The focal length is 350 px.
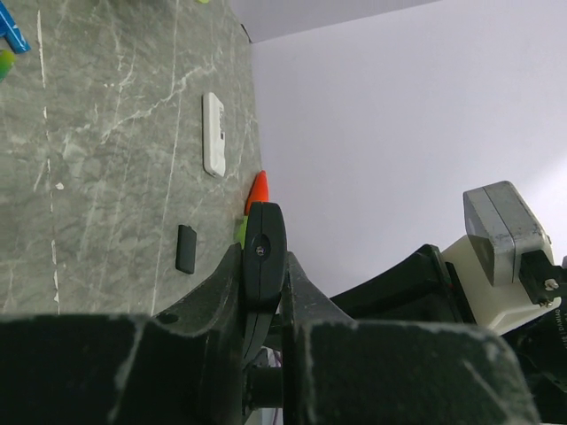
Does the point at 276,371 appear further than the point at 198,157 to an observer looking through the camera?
Yes

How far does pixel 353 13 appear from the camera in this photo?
2.697 ft

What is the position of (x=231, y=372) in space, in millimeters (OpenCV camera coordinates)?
(-13, 39, 86)

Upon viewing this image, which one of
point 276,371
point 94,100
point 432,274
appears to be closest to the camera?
point 432,274

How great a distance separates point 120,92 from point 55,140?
109mm

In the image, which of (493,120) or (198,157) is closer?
(198,157)

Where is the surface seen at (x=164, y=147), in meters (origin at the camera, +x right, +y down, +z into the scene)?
(-0.144, -0.082, 0.421)

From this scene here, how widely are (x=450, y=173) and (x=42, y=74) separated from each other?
76.3cm

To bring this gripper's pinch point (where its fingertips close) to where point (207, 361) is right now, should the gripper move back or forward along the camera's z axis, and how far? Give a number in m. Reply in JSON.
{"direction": "back", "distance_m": 0.090}

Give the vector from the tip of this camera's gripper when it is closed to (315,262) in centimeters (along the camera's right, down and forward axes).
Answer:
(8.7, 9.8, 69.0)

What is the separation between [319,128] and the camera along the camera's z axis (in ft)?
2.791

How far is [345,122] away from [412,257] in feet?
2.218

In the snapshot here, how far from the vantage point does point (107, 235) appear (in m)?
0.310

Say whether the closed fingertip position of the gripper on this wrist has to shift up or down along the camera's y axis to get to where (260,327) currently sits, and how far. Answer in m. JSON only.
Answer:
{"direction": "down", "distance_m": 0.019}

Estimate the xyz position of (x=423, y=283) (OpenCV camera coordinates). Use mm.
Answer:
(82, 40, 200)

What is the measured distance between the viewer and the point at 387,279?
0.215m

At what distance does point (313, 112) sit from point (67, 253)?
2.287ft

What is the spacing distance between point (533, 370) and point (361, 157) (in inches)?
25.38

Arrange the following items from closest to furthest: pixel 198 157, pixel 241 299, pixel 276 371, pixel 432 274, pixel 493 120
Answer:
pixel 241 299 → pixel 432 274 → pixel 198 157 → pixel 276 371 → pixel 493 120

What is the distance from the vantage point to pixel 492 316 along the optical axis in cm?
17.8

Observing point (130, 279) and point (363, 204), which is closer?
point (130, 279)

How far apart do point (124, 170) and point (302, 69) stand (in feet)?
2.129

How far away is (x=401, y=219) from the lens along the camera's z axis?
2.619 feet

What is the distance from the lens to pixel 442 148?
0.784 metres

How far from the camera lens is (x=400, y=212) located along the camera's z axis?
2.622 feet

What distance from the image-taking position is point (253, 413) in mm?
594

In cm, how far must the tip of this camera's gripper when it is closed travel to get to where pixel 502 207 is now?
11.8
